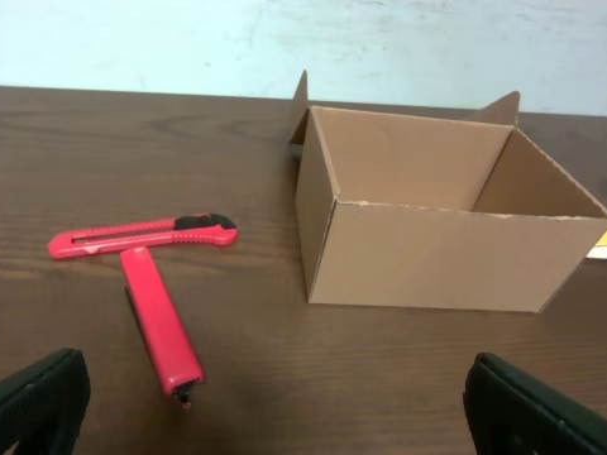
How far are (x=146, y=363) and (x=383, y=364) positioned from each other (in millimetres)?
156

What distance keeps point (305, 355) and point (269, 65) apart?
44.6cm

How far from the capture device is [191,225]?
0.344 meters

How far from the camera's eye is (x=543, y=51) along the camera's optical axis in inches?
25.63

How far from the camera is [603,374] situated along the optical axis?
30.5cm

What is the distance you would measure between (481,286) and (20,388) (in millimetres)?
293

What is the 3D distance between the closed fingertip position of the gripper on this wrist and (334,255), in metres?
0.188

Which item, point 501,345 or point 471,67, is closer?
point 501,345

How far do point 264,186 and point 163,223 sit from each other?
121 mm

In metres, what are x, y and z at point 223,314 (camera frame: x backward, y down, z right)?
(-0.292, 0.062, -0.058)

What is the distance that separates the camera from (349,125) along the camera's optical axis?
36.8 cm

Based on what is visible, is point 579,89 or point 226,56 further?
point 579,89

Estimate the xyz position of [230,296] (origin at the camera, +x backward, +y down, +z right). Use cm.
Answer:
(-30.6, 5.2, -5.5)

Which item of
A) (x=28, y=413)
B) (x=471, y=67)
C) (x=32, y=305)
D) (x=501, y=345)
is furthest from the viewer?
(x=471, y=67)

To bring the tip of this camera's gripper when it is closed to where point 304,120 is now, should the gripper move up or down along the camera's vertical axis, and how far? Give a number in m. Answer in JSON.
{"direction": "up", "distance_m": 0.127}

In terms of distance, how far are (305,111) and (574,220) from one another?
0.685ft

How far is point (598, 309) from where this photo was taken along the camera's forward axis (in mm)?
359

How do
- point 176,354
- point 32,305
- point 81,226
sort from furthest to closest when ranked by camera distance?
1. point 81,226
2. point 32,305
3. point 176,354

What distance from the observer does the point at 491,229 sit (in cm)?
26.8

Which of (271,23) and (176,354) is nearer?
(176,354)

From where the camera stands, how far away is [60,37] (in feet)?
1.664

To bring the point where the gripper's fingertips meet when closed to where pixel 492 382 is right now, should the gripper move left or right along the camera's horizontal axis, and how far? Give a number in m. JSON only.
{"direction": "right", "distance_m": 0.047}

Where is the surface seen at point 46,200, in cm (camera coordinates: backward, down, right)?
(-35.7, -2.5, -23.5)

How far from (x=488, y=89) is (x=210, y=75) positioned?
44.0 cm

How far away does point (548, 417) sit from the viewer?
0.235ft

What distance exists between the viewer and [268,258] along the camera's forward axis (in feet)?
1.130

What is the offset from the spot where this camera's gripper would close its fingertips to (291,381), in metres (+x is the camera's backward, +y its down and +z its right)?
(-0.166, 0.064, 0.000)
